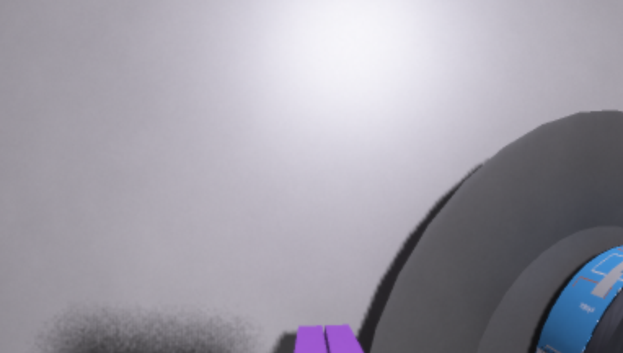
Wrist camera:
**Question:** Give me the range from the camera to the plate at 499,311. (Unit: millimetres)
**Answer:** 147 mm, roughly.

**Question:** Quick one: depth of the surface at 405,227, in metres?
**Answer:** 0.148 m from the camera.

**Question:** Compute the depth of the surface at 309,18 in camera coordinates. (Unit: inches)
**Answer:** About 5.7 in.

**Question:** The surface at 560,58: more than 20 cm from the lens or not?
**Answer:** No

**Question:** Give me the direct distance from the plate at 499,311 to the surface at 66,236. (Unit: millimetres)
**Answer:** That's roughly 152 mm.

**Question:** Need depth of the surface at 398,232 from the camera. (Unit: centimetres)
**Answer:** Maybe 14.8 cm.

